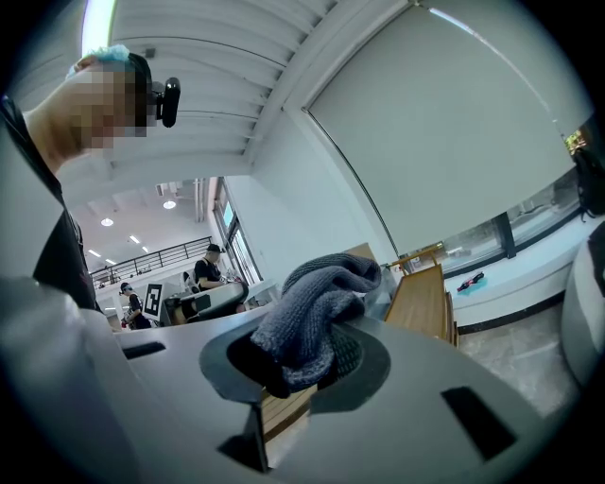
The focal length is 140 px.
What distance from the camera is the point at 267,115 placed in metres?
1.449

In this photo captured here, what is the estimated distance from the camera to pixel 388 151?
0.969 meters

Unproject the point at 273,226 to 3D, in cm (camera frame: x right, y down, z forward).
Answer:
(-39.7, -15.8, 212.1)

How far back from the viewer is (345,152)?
1.244 meters

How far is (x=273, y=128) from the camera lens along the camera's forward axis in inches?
61.87

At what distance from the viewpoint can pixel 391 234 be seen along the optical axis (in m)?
1.129

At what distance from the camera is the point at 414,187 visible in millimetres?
903

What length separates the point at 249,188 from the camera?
7.904 feet

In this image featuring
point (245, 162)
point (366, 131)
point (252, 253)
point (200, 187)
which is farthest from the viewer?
point (200, 187)

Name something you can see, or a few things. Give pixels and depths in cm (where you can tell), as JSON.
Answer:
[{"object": "shelf", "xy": [423, 299], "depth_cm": 55.5}, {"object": "knitted cloth", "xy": [317, 310]}]

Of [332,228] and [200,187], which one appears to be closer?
[332,228]

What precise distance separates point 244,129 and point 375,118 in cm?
170.2

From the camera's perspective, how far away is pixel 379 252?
1.030 m

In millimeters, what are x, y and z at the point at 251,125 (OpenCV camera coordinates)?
(-681, -1583, 1662)

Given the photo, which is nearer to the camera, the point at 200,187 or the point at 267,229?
the point at 267,229

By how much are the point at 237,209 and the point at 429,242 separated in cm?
332.8

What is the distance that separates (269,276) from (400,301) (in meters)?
2.332

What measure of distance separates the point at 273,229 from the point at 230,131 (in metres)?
1.561
